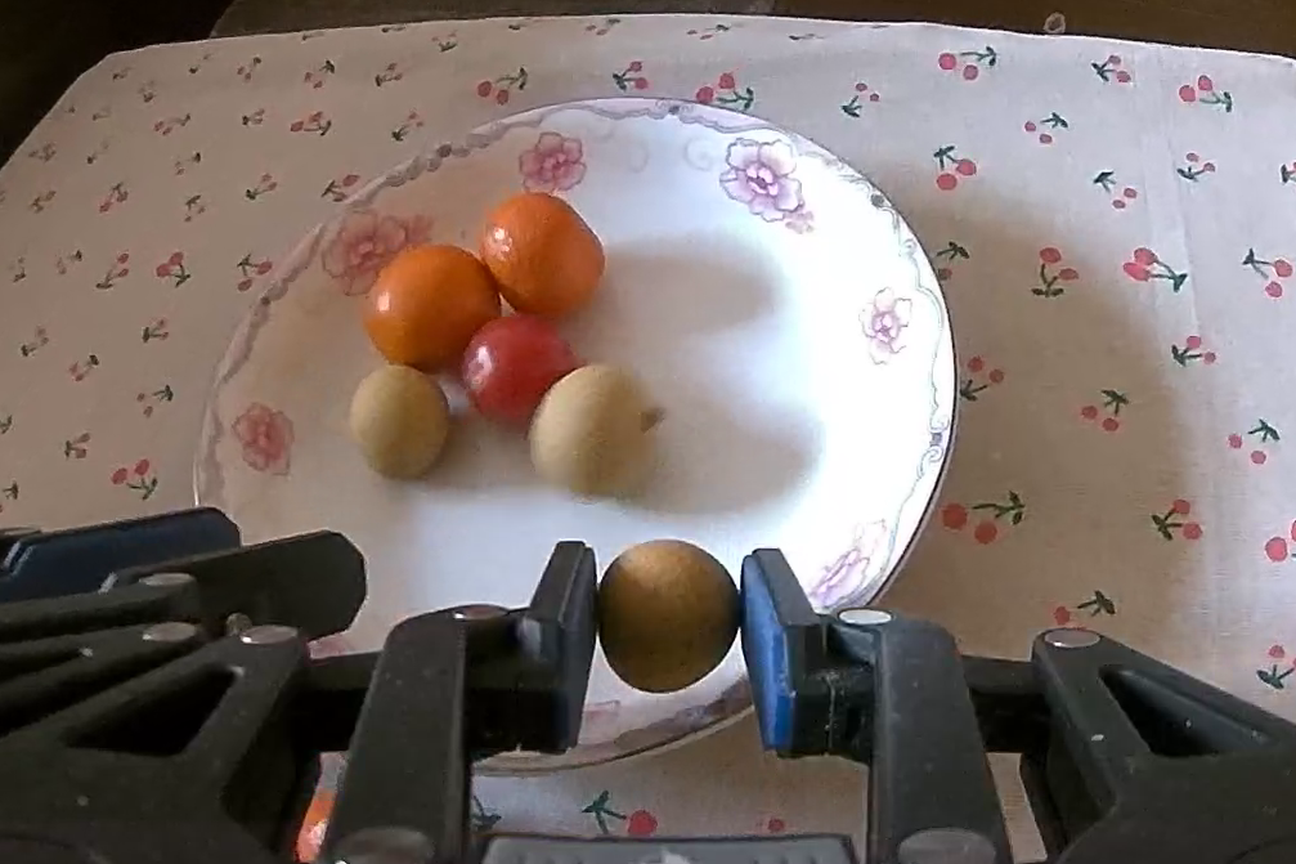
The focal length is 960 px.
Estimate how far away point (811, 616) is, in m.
0.110
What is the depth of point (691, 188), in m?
0.269
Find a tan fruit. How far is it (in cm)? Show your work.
Position in the image: (664, 599)
Edges: (668, 540), (668, 690)
Apparent size = 690 - 540 = 150 px
Physical size ≈ 2.2 cm
Depth = focal length * physical size / apparent size = 960 * 2.2 / 150 = 14.1 cm
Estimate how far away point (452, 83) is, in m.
0.344
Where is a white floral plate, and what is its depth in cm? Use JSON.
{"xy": [771, 296], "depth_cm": 25.2}
